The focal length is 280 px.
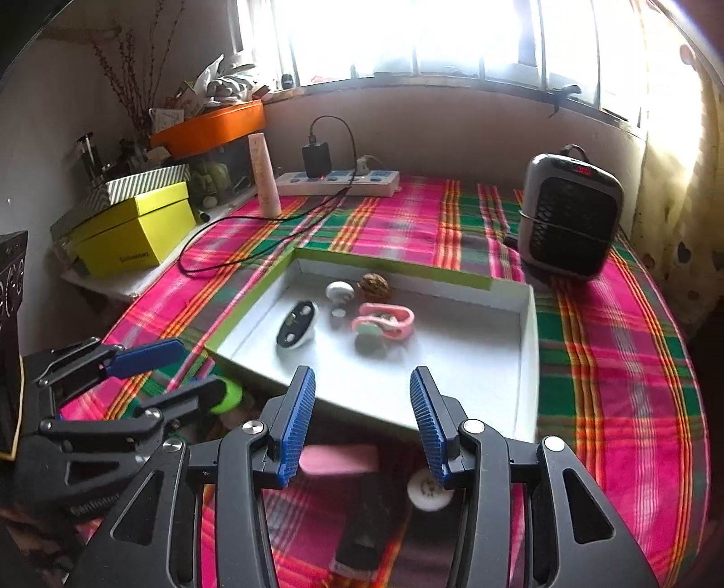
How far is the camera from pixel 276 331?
0.248m

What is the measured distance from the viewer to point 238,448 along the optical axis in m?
0.065

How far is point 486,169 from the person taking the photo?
0.510 m

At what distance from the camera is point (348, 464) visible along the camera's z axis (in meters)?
0.139

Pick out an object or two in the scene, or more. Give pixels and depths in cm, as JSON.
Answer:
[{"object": "walnut", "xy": [374, 285], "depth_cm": 24.3}, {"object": "white round cap", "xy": [428, 489], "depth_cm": 12.5}, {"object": "grey heater", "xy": [569, 208], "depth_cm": 21.6}, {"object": "white knob", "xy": [339, 291], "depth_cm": 25.1}, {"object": "pink clip", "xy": [385, 319], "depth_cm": 22.8}, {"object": "black disc", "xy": [296, 323], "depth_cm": 22.4}]

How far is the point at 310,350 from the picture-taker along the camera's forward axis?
0.229 m

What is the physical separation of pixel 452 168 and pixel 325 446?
57.3 centimetres

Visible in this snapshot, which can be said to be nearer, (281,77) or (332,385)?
(332,385)

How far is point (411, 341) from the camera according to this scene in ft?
0.739

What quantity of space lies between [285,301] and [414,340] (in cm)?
13.6

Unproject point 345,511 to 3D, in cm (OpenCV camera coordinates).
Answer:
(-1.0, 13.2, 13.2)

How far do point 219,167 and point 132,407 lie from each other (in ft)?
1.668

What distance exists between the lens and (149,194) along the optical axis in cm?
34.2

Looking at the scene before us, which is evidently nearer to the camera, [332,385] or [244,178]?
[332,385]

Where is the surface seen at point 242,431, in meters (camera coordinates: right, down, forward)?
(-0.037, 0.042, 0.072)

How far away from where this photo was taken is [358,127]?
1.790 ft

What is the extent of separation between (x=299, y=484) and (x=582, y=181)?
352 mm

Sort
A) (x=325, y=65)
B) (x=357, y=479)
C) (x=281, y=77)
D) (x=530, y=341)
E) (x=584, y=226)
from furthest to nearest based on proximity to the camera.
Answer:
(x=281, y=77) > (x=325, y=65) > (x=584, y=226) > (x=530, y=341) > (x=357, y=479)
